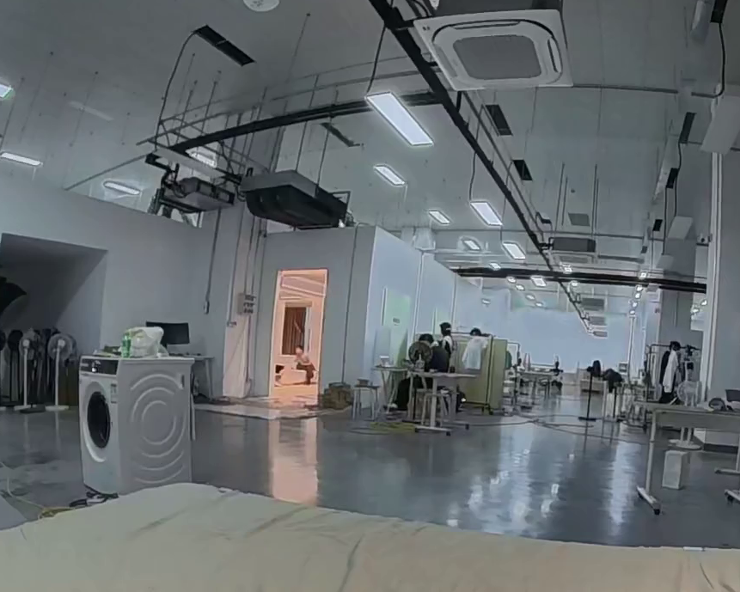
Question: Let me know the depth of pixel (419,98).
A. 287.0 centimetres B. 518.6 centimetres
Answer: B

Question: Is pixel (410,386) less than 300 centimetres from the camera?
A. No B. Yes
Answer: A

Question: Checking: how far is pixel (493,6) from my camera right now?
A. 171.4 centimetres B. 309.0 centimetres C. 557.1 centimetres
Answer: B

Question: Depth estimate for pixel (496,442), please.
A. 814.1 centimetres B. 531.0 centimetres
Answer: B

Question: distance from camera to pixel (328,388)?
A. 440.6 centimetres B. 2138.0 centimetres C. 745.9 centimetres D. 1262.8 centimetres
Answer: C

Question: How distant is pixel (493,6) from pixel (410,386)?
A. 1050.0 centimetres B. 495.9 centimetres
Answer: B

